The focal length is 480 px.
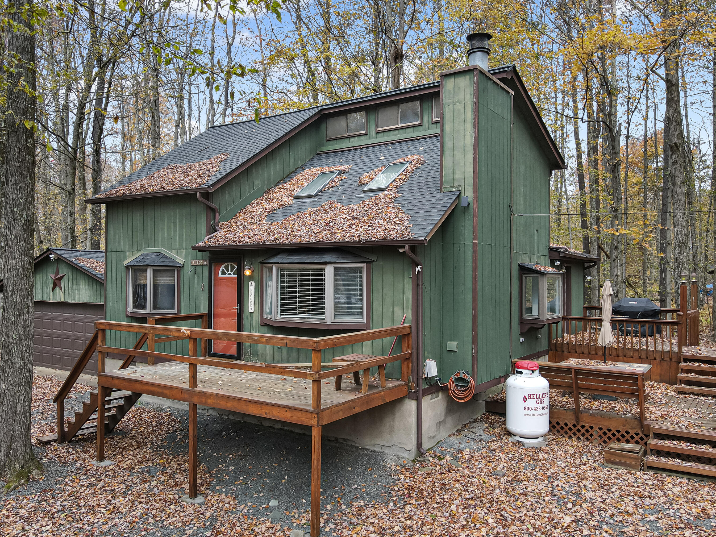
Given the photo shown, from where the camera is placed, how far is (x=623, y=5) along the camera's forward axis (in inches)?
707

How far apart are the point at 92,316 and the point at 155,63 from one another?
10.6 metres

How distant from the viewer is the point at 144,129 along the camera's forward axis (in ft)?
80.8

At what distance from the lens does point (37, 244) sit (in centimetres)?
2283

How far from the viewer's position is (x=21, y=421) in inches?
270

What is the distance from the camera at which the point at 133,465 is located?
24.7 feet

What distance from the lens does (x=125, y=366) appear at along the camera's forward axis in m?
8.80

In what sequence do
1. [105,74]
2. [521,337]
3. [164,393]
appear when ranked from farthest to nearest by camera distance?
1. [105,74]
2. [521,337]
3. [164,393]

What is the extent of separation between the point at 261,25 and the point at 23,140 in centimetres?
1680

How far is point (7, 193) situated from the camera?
674 centimetres

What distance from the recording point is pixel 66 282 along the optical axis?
12.8m

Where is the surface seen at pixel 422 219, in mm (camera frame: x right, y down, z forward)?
(1005, -770, 7481)

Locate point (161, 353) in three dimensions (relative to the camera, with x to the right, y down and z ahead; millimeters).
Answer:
(-3055, 1325, 7340)

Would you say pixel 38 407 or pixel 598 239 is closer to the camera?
pixel 38 407

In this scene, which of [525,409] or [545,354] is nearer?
[525,409]

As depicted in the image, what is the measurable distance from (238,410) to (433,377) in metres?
3.12

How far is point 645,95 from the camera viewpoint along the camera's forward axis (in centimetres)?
2188

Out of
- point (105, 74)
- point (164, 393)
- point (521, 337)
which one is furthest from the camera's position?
point (105, 74)

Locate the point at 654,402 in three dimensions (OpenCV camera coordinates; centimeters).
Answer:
(564, 255, 915)

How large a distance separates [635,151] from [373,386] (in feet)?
85.4

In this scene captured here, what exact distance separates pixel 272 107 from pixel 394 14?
20.6 feet

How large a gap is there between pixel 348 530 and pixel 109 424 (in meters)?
5.34

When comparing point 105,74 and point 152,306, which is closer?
point 152,306
